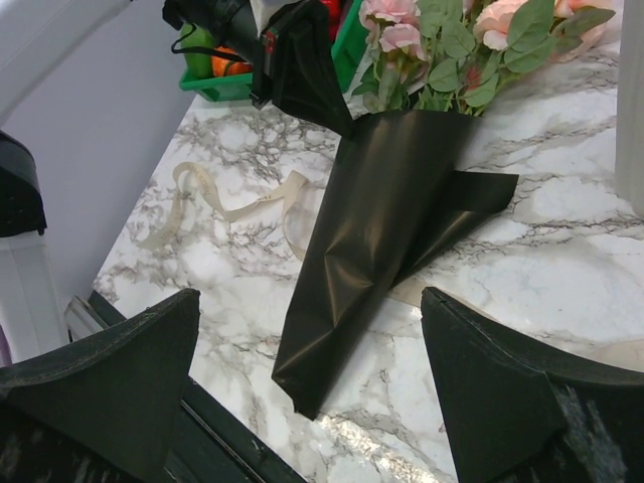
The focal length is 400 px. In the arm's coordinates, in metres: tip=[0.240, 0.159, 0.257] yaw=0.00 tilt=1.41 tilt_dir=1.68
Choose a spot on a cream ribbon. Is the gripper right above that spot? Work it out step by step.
Cream ribbon: at (408, 292)
Going straight down, the gripper lands at: (472, 384)
Offset right in the picture ≈ -0.046 m
Offset up in the picture ≈ 0.093 m
Picture right, in the arm's axes = (cos(yaw), sin(yaw)) = (cos(0.00), sin(0.00)) = (1.000, 0.000)
Picture up, in the arm's axes = (-sin(yaw), cos(yaw)) = (0.000, 1.000)
Move = offset right × picture right + offset up × picture up = -0.046 × (1.000, 0.000) + 0.093 × (0.000, 1.000) = (-0.046, 0.093) m
Target = tip + move = (0.240, 0.159) + (-0.046, 0.093) = (0.194, 0.252) m
Length of the move = √((-0.046)² + 0.093²) = 0.104 m
Lined up (within 0.02 m)? 0.104 ≥ 0.02, so no
